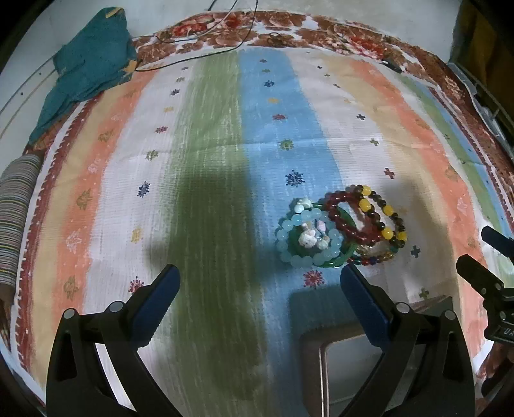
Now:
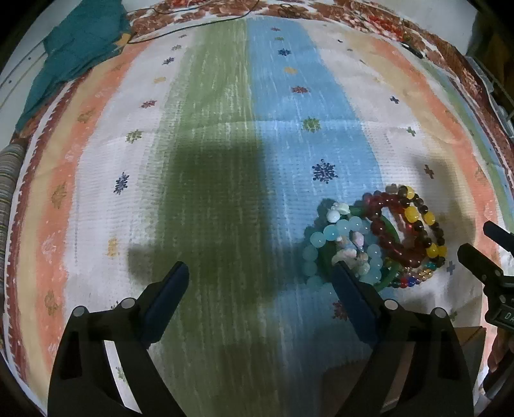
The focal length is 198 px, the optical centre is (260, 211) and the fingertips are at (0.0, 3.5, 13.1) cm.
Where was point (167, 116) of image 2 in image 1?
[177, 141]
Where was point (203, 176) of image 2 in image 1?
[205, 184]
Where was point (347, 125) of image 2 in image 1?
[315, 143]
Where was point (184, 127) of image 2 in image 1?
[191, 150]
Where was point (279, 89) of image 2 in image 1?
[263, 117]
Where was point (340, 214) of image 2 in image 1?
[304, 207]
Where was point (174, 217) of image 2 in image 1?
[185, 212]
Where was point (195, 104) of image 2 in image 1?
[198, 132]
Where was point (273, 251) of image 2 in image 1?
[255, 234]
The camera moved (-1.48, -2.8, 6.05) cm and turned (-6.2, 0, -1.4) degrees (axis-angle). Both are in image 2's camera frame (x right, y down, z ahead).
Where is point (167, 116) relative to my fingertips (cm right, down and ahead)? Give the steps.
Match in image 1: (177, 141)
Lens distortion: too large to triangulate
Depth ≈ 18.3 cm
Right of the camera ≈ -10.3 cm
Down from the camera ≈ -10.5 cm
Offset = (right, down, depth) − fingertips = (-10.3, -10.5, 18.3) − (0.0, 3.5, 13.1) = (-10.3, -14.0, 5.2) cm
Between the fingers? no
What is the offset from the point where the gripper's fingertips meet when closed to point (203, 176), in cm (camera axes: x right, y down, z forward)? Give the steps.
Match in image 1: (205, 184)
Lens distortion: small
Corrected for the turn = (205, 184) rotated by (6.2, 0, 1.4) degrees = (205, 160)
Parallax in y = 160 − 176 = -16 px
Pixels from centre = 160 − 211 = -51 px
Depth = (focal length × move down − pixels from centre × move ahead) / parallax = (198 × (-2.8) − (-51) × 6.05) / (-16) = (-554.4 − (-308.55)) / (-16) = -245.85 / (-16) = 15.4 cm
Right of the camera ≈ -4.6 cm
Down from the camera ≈ -2.9 cm
Offset = (right, down, depth) − fingertips = (-4.6, -2.9, 15.4) − (0.0, 3.5, 13.1) = (-4.6, -6.4, 2.3) cm
Between the fingers? no
